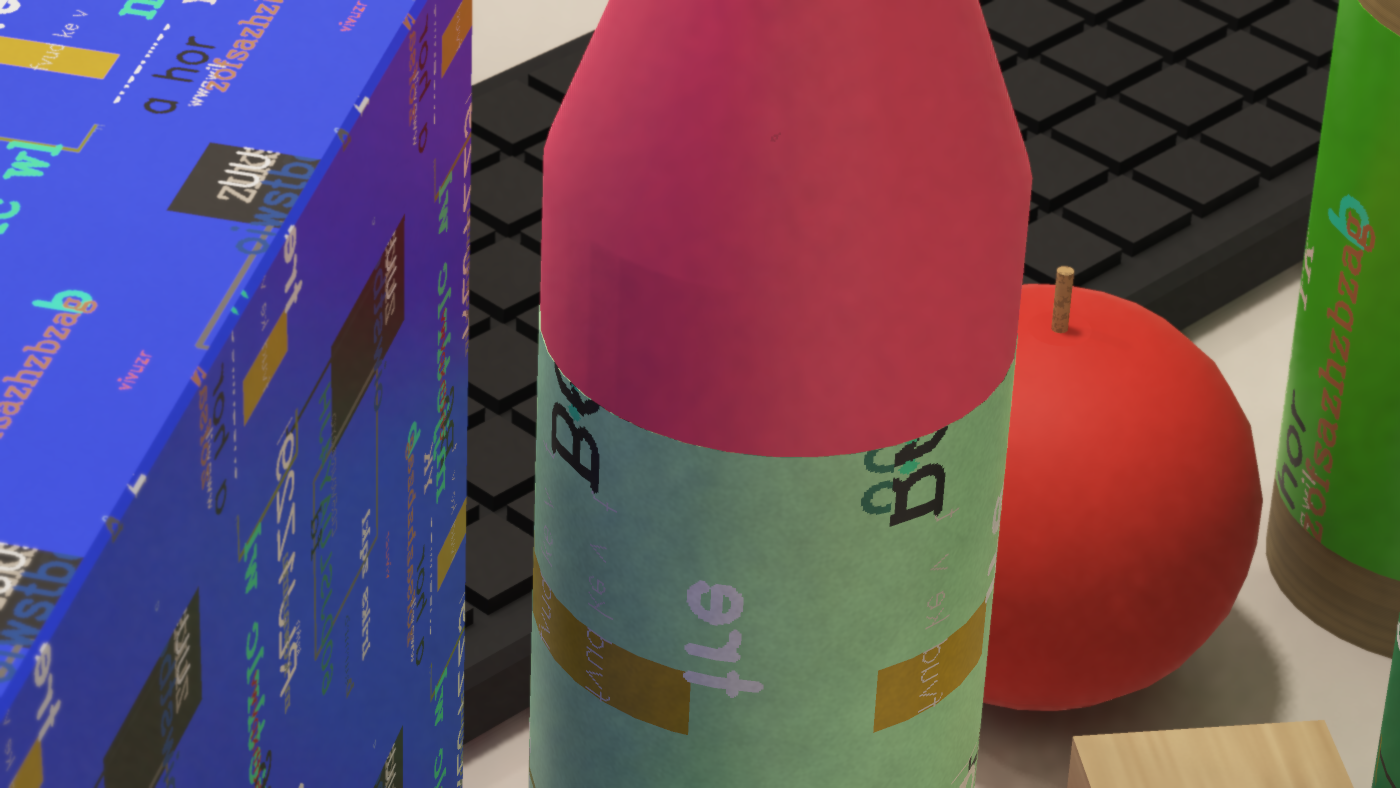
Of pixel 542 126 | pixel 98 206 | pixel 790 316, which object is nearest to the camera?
pixel 98 206

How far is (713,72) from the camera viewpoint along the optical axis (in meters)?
0.512

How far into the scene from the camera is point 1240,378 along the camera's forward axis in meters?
0.756

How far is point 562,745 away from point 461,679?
3.2 centimetres

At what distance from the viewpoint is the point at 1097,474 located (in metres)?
0.639

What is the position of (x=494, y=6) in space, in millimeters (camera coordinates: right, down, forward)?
(-40, -75, 853)

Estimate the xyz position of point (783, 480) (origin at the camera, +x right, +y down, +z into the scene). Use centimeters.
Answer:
(1.0, 1.0, 53.1)

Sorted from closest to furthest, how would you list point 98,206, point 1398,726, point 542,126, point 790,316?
point 98,206 → point 790,316 → point 1398,726 → point 542,126

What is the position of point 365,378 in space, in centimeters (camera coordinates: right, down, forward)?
(-3.6, -0.2, 47.0)

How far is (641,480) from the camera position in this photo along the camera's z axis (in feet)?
1.761

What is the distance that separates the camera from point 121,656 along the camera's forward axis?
1.304 ft

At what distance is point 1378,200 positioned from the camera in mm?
654

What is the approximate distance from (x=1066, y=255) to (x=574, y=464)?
22.5 cm

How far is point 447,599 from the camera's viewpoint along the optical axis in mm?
528

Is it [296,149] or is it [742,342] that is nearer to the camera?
[296,149]

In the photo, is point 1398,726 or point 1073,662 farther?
point 1073,662

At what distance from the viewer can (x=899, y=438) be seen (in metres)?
0.532

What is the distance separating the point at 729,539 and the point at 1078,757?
3.73 inches

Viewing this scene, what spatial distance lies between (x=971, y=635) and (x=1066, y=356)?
9.5 centimetres

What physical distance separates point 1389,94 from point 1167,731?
0.334 feet

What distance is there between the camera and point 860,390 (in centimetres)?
52.5

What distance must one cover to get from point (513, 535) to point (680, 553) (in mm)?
143
